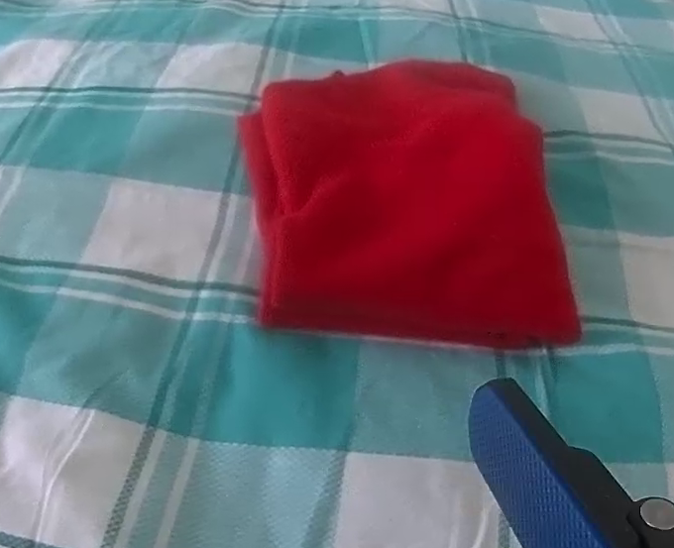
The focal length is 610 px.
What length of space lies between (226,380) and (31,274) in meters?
0.140

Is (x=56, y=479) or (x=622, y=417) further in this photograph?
(x=622, y=417)

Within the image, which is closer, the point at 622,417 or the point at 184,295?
the point at 622,417

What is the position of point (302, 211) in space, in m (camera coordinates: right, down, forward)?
(-0.019, -0.034, 0.336)

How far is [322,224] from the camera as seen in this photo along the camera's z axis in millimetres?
332

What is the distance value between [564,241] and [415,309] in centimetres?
13.6

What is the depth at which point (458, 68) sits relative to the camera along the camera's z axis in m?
0.457

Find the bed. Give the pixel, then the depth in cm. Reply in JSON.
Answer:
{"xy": [121, 104], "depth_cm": 43.6}

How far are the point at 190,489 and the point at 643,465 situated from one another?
0.229 metres

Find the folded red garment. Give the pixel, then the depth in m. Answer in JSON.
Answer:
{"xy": [408, 203], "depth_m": 0.348}

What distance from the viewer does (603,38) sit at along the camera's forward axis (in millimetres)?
572

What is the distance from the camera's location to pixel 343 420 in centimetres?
29.7

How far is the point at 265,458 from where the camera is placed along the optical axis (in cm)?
28.2

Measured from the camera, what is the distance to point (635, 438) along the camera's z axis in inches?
11.58

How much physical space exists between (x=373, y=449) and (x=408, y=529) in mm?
44

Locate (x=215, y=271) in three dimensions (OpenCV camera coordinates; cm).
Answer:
(-7.1, -0.2, 35.7)

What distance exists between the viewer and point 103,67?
0.467 meters

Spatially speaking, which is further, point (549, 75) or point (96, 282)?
point (549, 75)

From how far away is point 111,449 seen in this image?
0.271m
